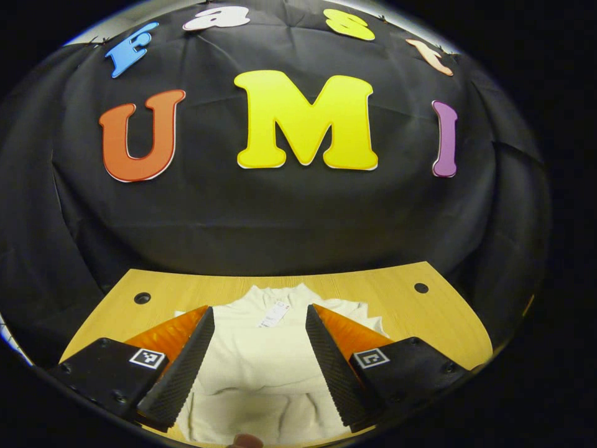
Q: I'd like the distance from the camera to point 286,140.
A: 473 millimetres.
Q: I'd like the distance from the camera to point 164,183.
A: 466 millimetres.
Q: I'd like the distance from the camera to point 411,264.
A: 657 millimetres.
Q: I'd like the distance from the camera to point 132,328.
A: 283 millimetres.
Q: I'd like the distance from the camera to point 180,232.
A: 525 millimetres.
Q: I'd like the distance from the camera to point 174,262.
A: 555 millimetres.
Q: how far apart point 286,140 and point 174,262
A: 555 millimetres.
